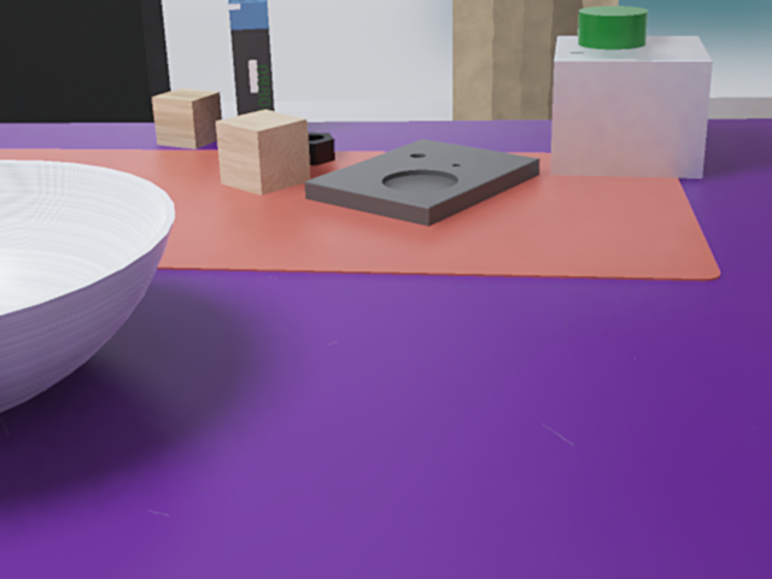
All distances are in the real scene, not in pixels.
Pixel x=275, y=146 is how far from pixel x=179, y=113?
13 cm

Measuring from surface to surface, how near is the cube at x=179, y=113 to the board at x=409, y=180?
13 cm

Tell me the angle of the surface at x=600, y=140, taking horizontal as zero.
90 degrees

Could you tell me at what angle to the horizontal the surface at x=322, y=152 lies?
90 degrees

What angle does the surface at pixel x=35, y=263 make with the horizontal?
43 degrees

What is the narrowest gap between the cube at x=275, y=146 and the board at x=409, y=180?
2 cm

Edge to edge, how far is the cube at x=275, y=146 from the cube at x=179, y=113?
8 cm

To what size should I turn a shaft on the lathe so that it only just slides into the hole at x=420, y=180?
4 cm

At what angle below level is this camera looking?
22 degrees

